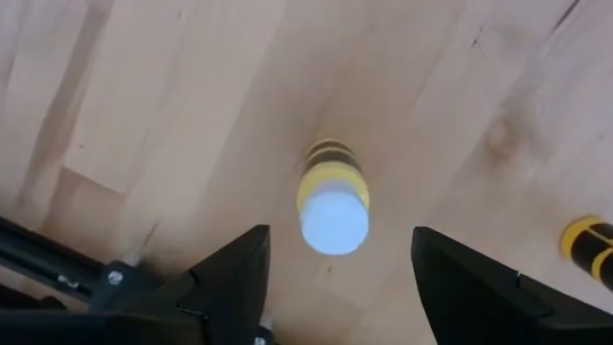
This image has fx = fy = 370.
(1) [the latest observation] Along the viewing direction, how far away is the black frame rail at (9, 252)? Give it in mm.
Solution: Its depth is about 249 mm.
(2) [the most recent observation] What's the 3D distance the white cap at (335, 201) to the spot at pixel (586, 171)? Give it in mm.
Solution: Somewhere around 191 mm.
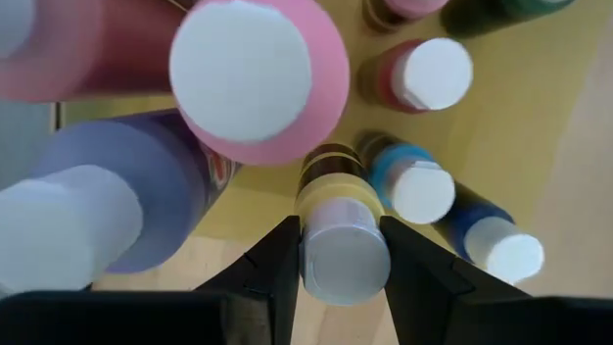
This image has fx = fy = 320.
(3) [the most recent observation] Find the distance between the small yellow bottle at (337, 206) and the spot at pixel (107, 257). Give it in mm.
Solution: Straight line: 62 mm.
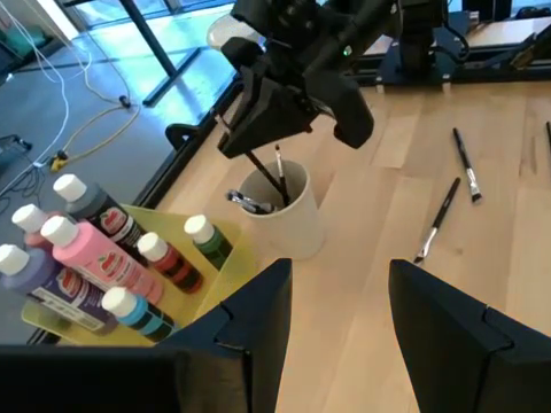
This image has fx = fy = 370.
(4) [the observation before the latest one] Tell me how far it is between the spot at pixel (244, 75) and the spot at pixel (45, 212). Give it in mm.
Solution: Just about 49 mm.
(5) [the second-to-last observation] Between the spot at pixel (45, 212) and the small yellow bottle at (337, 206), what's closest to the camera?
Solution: That's the spot at pixel (45, 212).
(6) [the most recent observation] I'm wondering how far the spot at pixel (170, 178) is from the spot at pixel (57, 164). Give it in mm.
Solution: I'd say 2575 mm.
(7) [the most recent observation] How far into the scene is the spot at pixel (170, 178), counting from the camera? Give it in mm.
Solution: It's about 662 mm away.
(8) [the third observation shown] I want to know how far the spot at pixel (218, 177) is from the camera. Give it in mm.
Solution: It's 629 mm away.
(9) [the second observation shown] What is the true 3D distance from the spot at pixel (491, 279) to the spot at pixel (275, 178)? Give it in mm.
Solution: Roughly 183 mm.
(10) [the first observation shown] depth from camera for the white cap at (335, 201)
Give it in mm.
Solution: I'd estimate 144 mm.
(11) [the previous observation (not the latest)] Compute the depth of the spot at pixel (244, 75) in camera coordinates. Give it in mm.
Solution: Around 61 mm.
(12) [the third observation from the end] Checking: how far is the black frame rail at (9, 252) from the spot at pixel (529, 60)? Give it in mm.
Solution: Close to 360 mm.
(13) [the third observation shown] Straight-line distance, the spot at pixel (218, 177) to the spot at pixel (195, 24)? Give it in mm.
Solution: Looks like 3551 mm.
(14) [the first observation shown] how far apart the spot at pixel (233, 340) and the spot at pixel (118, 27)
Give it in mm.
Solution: Around 216 mm, point to point.
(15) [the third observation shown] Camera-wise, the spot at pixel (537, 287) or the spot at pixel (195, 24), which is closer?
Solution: That would be the spot at pixel (537, 287).
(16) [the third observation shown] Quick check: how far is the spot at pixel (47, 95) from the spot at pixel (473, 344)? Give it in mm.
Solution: I get 4564 mm.
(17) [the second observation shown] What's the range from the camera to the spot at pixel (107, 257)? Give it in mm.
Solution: It's 69 mm away.
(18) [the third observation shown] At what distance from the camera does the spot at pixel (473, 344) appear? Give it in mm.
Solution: It's 59 mm away.
